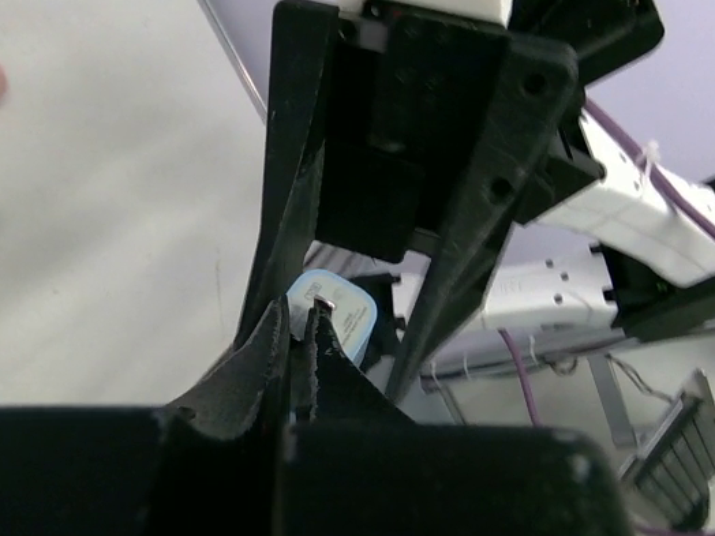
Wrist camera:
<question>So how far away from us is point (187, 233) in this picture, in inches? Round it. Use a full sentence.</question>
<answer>In this image, the depth of point (187, 233) is roughly 21 in.</answer>
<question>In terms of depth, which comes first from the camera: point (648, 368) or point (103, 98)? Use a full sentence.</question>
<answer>When point (648, 368) and point (103, 98) are compared by distance to the camera, the closer is point (103, 98).</answer>
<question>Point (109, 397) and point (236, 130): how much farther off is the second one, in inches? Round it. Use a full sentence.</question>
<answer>Along the viewing axis, point (236, 130) lies beyond point (109, 397) by 10 in.</answer>
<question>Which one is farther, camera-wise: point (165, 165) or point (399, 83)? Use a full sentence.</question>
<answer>Of the pair point (165, 165) and point (399, 83), the one farther out is point (165, 165).</answer>
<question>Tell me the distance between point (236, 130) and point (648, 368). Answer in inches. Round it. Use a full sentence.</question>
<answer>The segment joining point (236, 130) and point (648, 368) has a length of 27 in.</answer>
